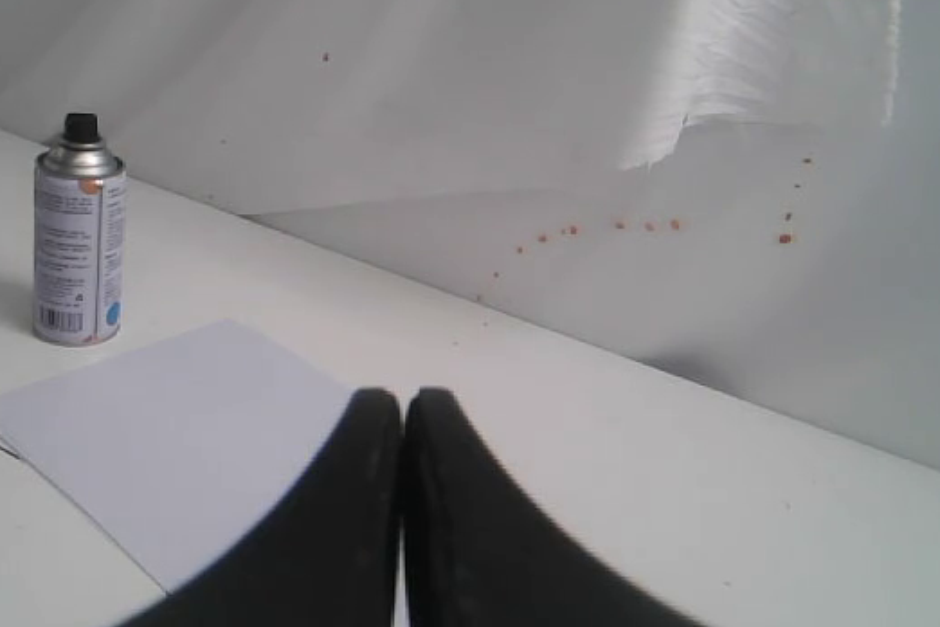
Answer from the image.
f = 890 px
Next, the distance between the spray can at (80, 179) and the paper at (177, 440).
Close to 0.180 m.

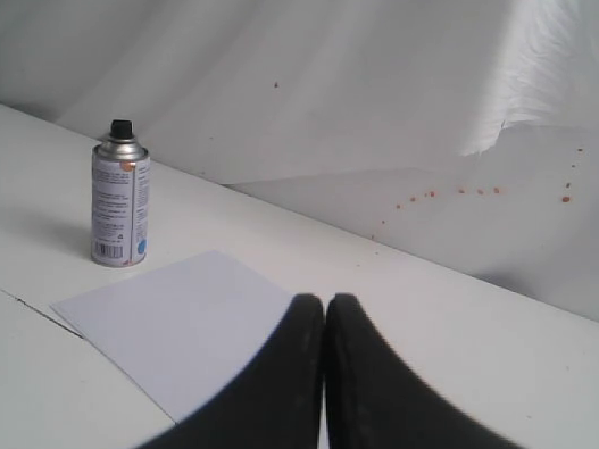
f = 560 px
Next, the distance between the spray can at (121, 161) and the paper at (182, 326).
Close to 0.180 m.

